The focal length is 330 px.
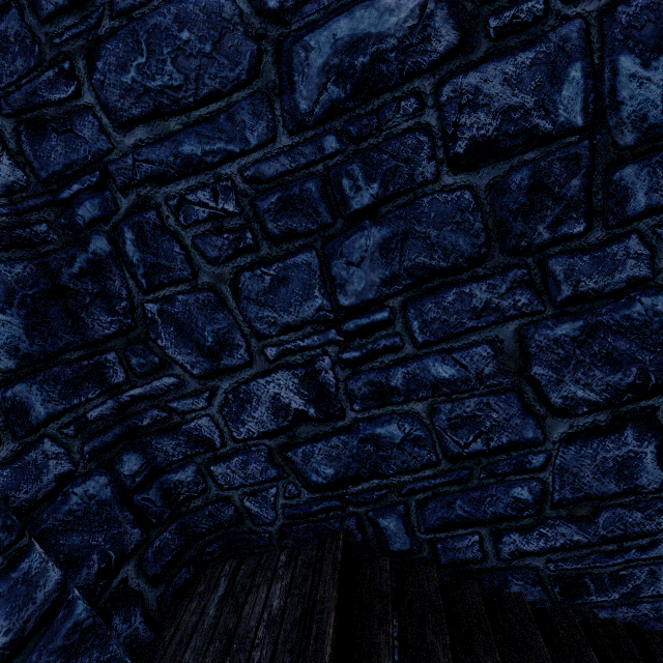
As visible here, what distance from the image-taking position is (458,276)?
239 cm

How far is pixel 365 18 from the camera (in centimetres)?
206

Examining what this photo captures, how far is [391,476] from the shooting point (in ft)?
9.53

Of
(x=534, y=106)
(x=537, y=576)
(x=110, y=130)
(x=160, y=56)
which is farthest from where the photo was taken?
(x=537, y=576)

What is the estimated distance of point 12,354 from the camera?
7.79 feet

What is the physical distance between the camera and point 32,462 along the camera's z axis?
2293 mm

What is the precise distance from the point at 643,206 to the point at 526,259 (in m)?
0.74

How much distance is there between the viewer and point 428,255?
93.7 inches

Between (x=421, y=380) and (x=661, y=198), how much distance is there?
193 centimetres

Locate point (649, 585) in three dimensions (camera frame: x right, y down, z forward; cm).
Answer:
(274, 220, 286)

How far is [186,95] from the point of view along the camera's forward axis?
2309 millimetres

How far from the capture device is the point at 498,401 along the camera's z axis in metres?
2.60

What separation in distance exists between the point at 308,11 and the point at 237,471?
3.56m

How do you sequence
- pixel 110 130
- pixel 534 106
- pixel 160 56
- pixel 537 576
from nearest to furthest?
pixel 534 106
pixel 160 56
pixel 110 130
pixel 537 576

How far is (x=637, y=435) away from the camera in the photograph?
2529 millimetres

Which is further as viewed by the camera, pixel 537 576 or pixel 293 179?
pixel 537 576

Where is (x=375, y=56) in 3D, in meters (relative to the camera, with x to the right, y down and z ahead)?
(0.28, -1.75, 2.11)

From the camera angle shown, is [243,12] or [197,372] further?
[197,372]

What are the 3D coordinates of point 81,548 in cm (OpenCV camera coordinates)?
(-183, 159, 242)

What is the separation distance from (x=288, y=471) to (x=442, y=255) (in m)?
2.28

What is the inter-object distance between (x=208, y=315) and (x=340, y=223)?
1.30m

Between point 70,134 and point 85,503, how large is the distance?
110 inches
